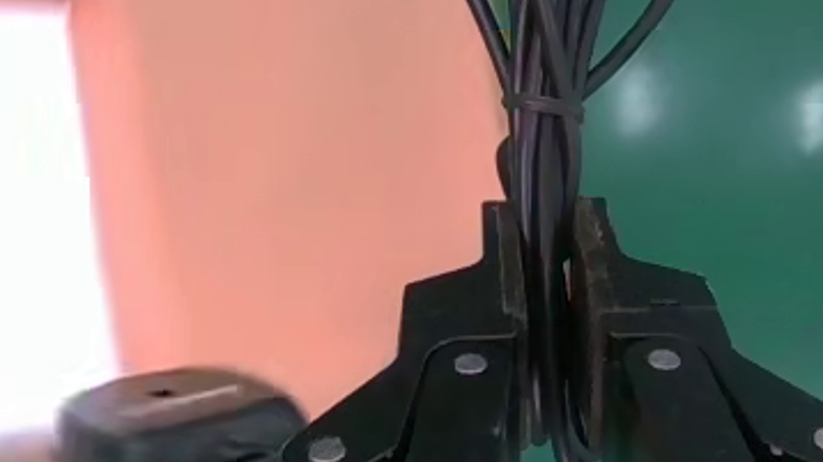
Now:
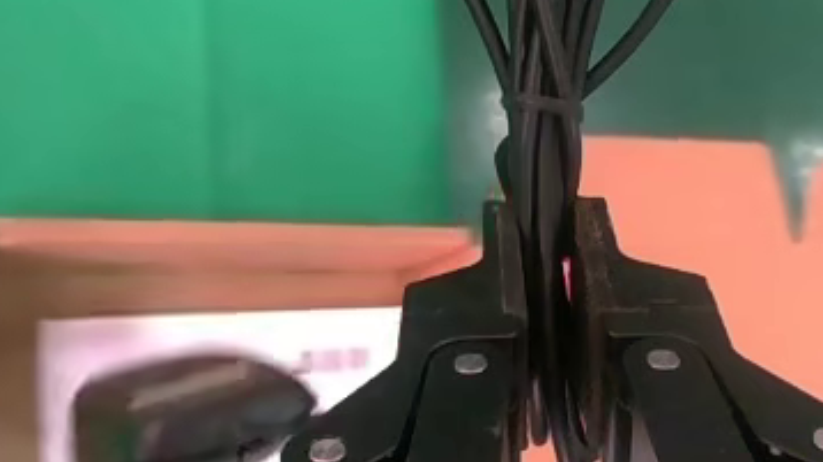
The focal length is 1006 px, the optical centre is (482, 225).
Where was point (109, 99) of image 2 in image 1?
out of view
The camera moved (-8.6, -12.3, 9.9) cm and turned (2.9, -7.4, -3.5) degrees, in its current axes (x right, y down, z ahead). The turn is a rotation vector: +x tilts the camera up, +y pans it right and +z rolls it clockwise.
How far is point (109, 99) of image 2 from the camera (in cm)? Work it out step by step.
Same point in image 1: out of view, so can't triangulate
Depth by eye: about 39.4 cm
